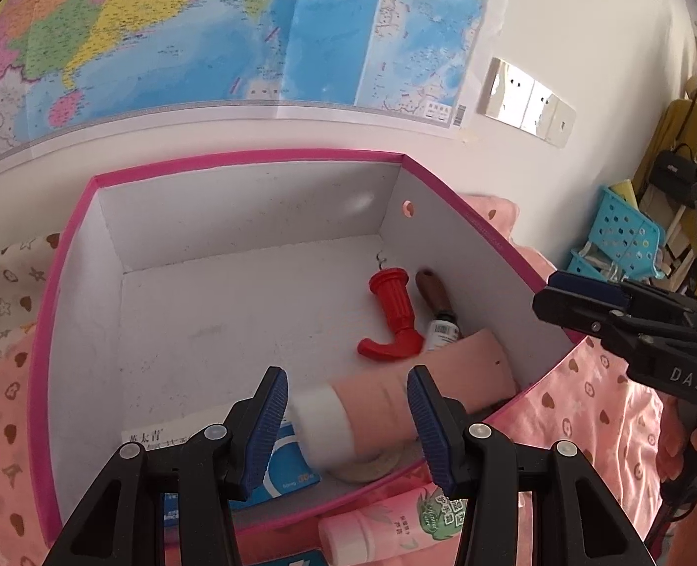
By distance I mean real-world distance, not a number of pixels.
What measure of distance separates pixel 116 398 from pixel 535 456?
230mm

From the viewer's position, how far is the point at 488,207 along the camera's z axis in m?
0.415

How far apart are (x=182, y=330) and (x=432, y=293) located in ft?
0.695

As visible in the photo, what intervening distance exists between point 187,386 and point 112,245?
14.5 centimetres

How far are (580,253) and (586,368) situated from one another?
600mm

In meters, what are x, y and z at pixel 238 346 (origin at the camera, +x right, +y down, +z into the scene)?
(-0.083, 0.047, 0.216)

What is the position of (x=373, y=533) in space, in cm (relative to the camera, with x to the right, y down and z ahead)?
(1.3, 12.9, 11.8)

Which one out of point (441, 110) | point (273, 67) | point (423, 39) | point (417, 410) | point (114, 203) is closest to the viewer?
point (417, 410)

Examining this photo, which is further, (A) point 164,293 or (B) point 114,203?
(A) point 164,293

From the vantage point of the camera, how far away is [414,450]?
18.1 centimetres

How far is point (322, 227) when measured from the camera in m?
0.315

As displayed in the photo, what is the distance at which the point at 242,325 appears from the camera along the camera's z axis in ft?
0.754

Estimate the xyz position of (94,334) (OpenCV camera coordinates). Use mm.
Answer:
(-164, 31, 144)

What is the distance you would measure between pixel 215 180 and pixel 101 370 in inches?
6.64

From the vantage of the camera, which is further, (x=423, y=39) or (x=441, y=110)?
(x=441, y=110)

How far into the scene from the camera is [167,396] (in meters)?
0.173

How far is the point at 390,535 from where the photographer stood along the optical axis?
11.8 centimetres

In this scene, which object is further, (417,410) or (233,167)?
(233,167)

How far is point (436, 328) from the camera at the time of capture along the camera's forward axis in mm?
223

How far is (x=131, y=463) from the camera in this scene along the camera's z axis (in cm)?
5.4

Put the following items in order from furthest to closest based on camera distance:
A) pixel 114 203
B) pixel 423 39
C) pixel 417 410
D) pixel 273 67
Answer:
1. pixel 423 39
2. pixel 273 67
3. pixel 114 203
4. pixel 417 410

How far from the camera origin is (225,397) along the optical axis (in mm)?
185

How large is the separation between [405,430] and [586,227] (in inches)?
34.88
